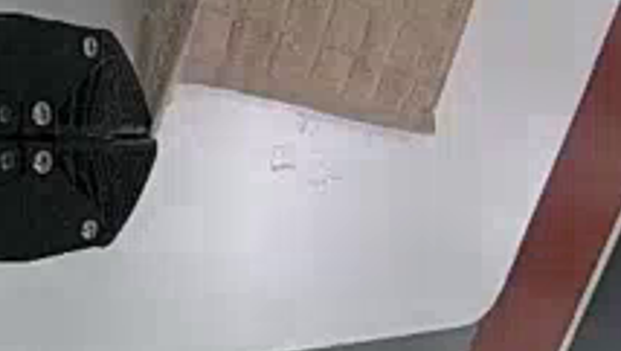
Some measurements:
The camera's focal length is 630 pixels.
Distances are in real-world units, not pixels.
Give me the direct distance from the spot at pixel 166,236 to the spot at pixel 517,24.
30.6 cm
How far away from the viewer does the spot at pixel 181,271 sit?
I'd estimate 37.7 cm.
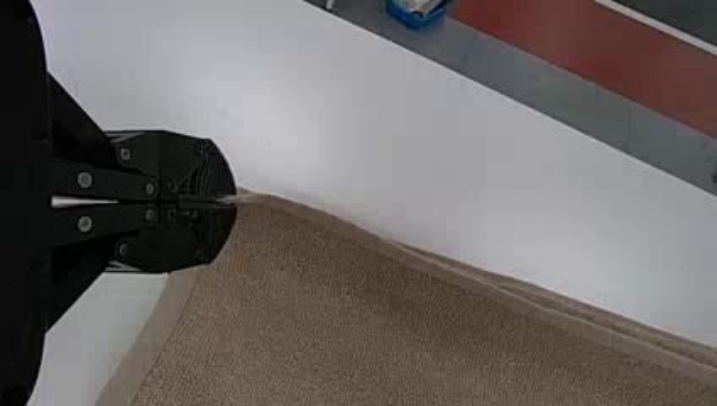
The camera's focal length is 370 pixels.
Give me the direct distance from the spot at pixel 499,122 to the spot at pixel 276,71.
21.9 cm
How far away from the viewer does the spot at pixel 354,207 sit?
I'd estimate 27.9 cm.
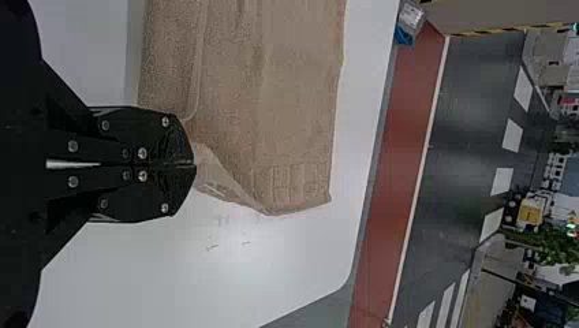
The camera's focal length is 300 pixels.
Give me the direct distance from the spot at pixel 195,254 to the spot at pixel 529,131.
965.4 cm
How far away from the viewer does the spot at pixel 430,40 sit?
I'd estimate 252.9 cm.
